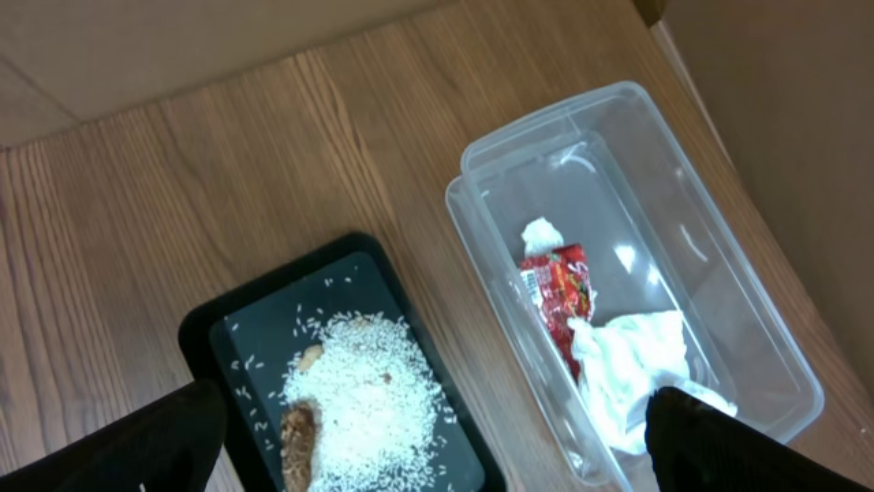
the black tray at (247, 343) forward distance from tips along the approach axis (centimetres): 25
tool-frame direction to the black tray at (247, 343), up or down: down
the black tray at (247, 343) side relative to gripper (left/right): left
